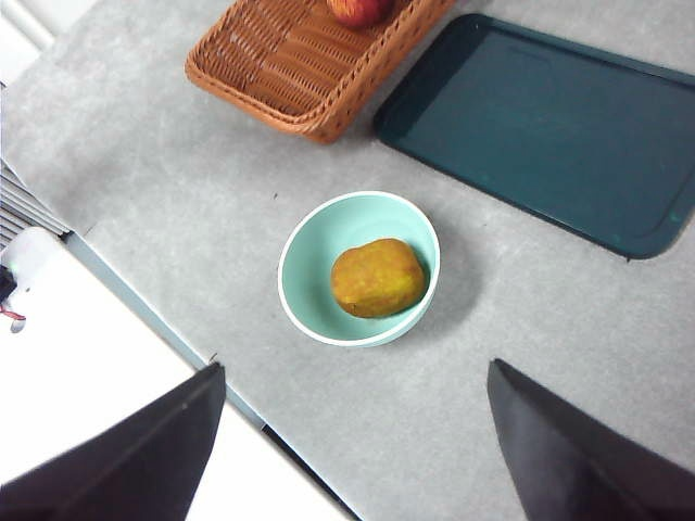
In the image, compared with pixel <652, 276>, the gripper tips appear lower.
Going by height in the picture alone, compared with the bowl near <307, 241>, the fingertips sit lower.
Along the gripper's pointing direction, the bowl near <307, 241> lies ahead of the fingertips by 26.4 cm.
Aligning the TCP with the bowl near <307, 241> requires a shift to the left.
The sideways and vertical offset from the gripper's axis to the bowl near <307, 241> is 3.9 cm left and 5.6 cm down.
